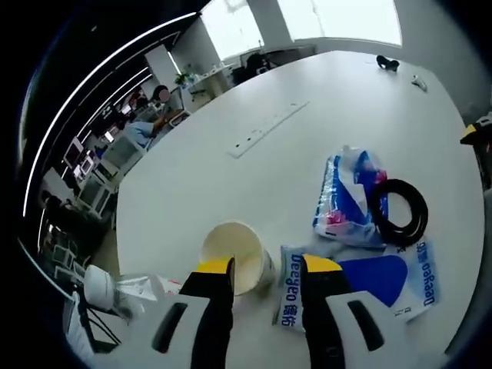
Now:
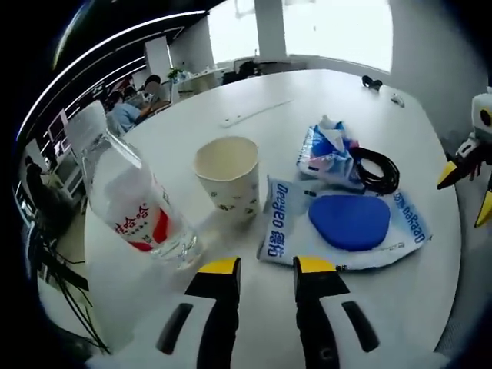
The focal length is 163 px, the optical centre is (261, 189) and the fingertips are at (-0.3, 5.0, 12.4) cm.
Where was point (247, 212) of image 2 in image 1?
[261, 282]
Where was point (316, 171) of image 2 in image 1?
[333, 235]
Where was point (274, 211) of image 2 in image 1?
[288, 287]
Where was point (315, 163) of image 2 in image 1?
[332, 228]
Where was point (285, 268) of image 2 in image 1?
[296, 335]
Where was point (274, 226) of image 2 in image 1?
[287, 300]
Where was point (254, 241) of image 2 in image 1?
[269, 311]
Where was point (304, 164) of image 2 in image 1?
[321, 230]
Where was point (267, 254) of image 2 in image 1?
[280, 324]
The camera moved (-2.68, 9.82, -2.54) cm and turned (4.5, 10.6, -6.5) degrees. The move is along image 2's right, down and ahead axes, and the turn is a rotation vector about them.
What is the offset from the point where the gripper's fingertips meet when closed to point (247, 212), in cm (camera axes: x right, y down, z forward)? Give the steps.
Same point in image 1: (261, 282)
Lens distortion: too large to triangulate
Depth by eye ≈ 17.7 cm
Right of the camera = (x - centre x) * depth / focal length = (247 - 261) * 17.7 / 163 = -1.5 cm
Down from the camera = (y - centre y) * depth / focal length = (212 - 189) * 17.7 / 163 = 2.5 cm
From the fingertips = (right, down, depth) - fingertips = (-1.5, 2.5, 17.7) - (-0.3, 5.0, 12.4) = (-1.2, -2.5, 5.3) cm
If I closed now, would that point be between the fingertips? no
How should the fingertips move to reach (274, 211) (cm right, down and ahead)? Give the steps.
Same point in image 1: (288, 287)
Lens distortion: too large to triangulate
Depth by eye ≈ 17.5 cm
Right of the camera = (x - centre x) * depth / focal length = (274 - 261) * 17.5 / 163 = 1.4 cm
Down from the camera = (y - centre y) * depth / focal length = (211 - 189) * 17.5 / 163 = 2.4 cm
From the fingertips = (right, down, depth) - fingertips = (1.4, 2.4, 17.5) - (-0.3, 5.0, 12.4) = (1.7, -2.6, 5.1) cm
If I closed now, would that point be between the fingertips? no
